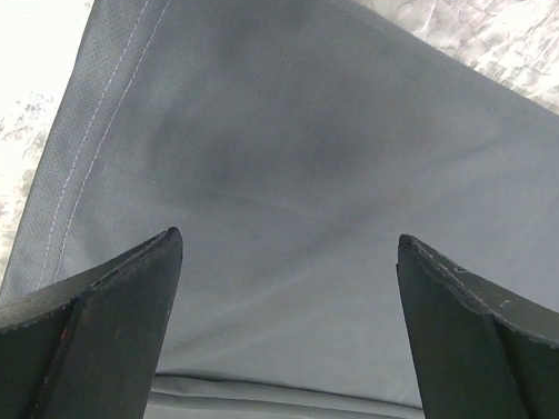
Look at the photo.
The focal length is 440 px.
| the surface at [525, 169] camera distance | 23.0 cm |
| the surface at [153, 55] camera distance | 16.5 cm |
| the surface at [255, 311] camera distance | 24.5 cm |
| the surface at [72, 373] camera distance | 8.6 cm |
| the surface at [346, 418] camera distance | 31.8 cm |
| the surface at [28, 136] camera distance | 17.3 cm |
